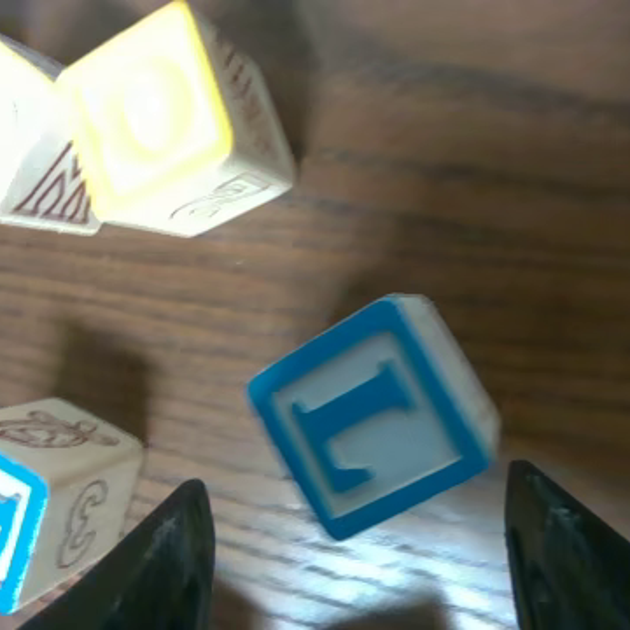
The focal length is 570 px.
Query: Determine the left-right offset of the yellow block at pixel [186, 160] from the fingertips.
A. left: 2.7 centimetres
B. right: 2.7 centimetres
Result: A
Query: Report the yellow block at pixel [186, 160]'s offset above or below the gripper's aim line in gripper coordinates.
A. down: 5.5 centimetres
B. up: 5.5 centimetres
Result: B
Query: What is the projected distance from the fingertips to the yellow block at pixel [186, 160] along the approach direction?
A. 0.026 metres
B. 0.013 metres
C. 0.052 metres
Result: A
